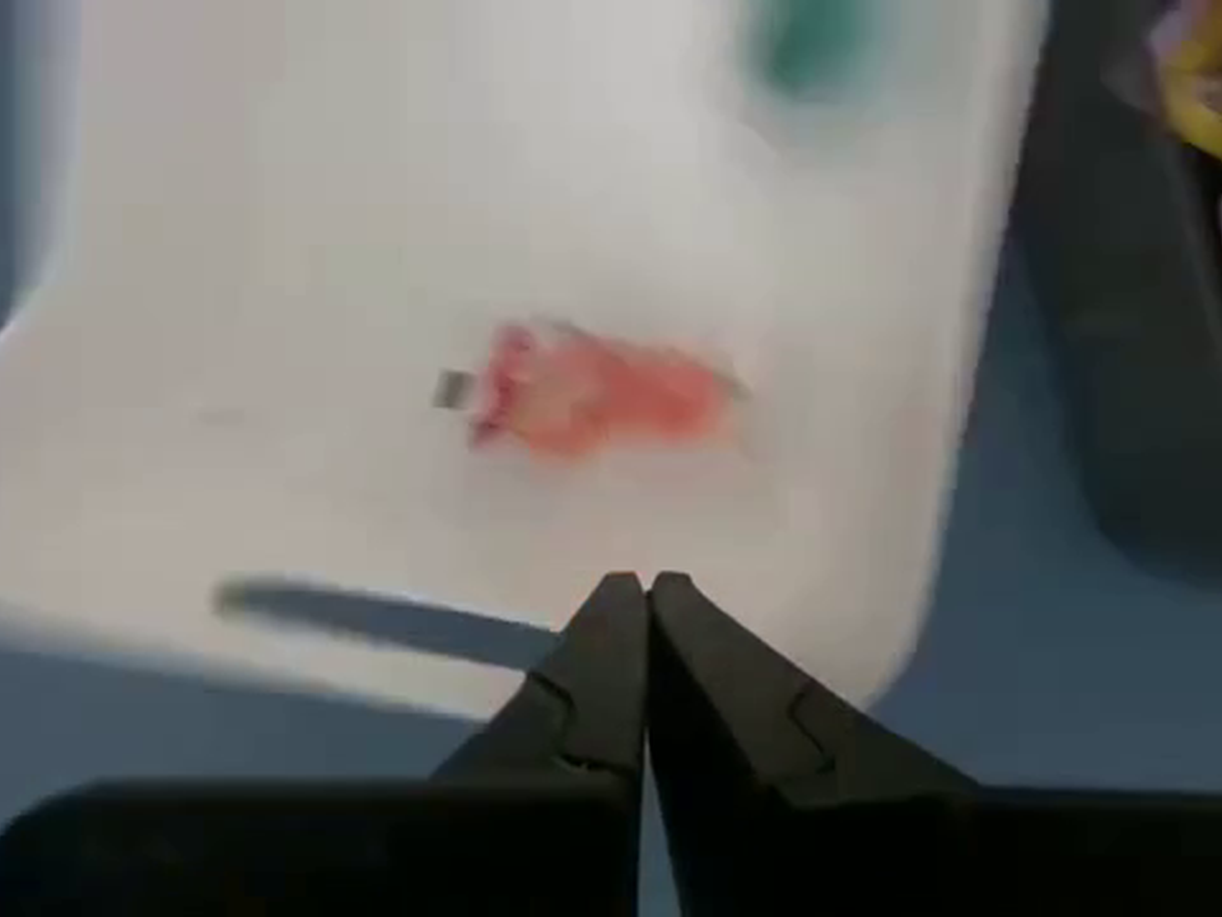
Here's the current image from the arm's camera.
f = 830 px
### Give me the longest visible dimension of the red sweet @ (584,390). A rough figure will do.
About 5 cm.

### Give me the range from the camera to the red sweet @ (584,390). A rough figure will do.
About 18 cm.

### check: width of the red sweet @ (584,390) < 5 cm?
Yes.

